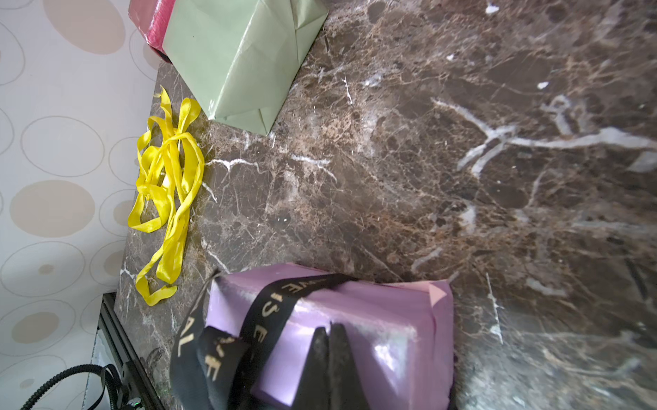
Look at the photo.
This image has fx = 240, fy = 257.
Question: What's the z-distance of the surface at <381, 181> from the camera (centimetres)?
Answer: 17.7 cm

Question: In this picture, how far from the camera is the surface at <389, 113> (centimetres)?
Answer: 17.8 cm

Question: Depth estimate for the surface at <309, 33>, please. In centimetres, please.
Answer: 21.8 cm

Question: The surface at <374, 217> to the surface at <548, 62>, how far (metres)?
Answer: 0.128 m

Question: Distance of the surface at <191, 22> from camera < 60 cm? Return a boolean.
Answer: true

